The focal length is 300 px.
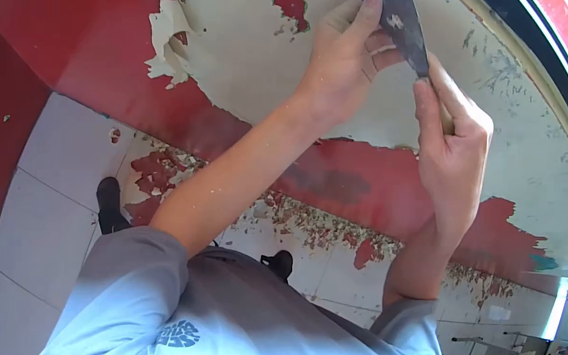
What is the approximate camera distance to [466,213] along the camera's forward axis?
230 millimetres

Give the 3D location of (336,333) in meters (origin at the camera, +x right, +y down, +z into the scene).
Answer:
(0.064, 0.183, 0.308)

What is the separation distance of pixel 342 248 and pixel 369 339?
1322mm

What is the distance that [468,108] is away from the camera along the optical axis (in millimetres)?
194

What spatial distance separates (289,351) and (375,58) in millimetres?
289

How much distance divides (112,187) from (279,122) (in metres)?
1.240

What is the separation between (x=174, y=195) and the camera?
0.303m

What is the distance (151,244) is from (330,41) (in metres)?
0.260

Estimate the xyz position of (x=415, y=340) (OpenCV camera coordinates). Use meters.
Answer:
(0.165, 0.203, 0.298)

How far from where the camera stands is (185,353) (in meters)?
0.192

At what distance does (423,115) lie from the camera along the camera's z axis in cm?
21.5

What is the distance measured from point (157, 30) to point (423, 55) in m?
0.328

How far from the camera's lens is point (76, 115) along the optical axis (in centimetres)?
116.6

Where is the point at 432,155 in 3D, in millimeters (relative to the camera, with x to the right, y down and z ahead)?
(119, -15, 215)

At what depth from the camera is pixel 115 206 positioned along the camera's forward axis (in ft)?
3.960

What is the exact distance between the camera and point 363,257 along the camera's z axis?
5.365 feet

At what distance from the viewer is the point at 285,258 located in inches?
58.85
